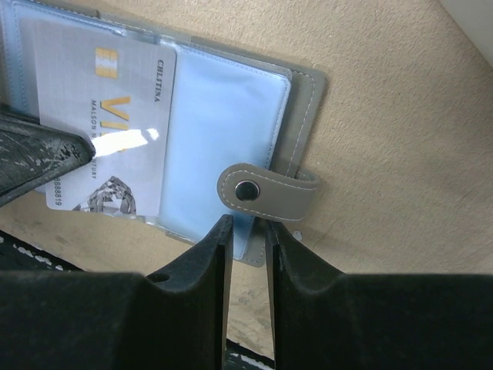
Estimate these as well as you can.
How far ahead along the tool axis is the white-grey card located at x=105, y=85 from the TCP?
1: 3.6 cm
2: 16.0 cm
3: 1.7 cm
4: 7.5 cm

1

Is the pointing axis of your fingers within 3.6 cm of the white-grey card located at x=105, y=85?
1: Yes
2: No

2

